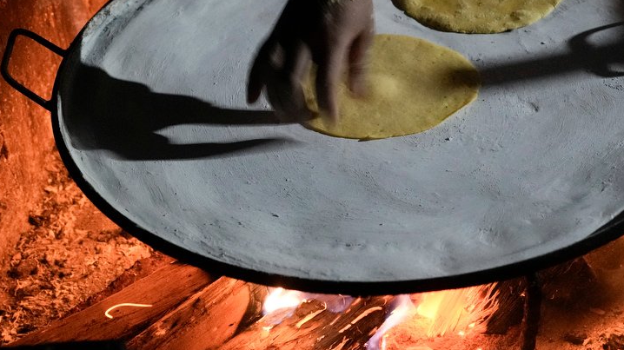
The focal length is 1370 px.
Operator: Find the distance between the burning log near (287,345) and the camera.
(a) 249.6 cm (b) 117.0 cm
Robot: (b)
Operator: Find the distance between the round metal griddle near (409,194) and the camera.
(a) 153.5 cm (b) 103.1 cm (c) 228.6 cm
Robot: (b)
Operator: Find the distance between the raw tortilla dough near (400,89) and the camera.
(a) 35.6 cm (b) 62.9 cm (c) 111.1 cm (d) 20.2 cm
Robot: (c)
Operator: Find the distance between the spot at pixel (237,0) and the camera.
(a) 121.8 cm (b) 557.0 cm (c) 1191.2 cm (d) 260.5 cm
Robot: (a)
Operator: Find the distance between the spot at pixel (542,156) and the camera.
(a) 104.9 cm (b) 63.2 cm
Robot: (a)
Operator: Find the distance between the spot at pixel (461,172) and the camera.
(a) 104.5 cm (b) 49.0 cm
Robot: (a)
